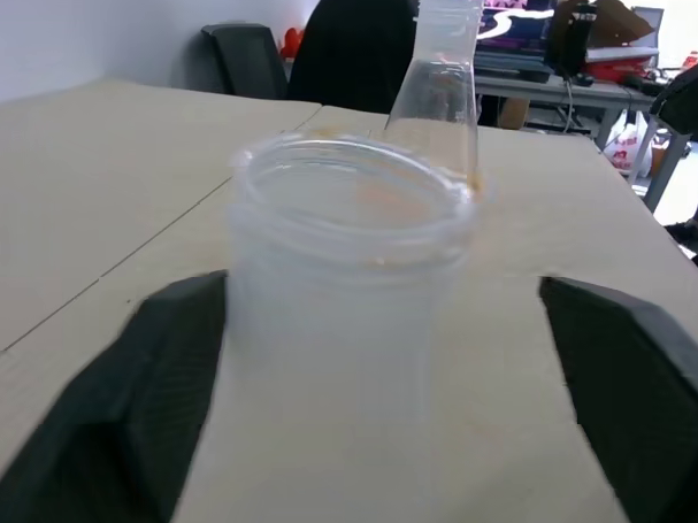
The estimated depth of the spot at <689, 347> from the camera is seven centimetres.
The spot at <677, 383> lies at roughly six centimetres from the camera.
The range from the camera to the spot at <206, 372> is eight centimetres.
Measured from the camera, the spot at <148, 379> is six centimetres away.
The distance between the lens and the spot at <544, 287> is ten centimetres.
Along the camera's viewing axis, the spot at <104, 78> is seventy-four centimetres out.
